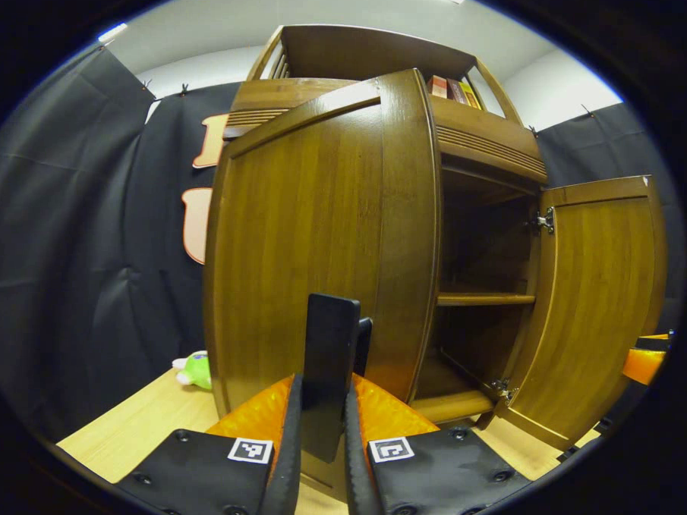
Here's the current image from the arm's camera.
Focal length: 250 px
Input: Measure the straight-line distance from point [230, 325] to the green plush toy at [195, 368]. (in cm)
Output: About 39.2 cm.
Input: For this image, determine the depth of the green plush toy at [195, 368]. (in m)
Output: About 0.482 m.
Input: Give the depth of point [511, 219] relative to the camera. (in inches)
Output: About 17.2 in.
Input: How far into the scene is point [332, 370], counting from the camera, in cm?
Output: About 11.3 cm.
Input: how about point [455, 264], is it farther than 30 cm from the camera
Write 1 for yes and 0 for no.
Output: 1
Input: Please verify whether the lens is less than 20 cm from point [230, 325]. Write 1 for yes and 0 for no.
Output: 0
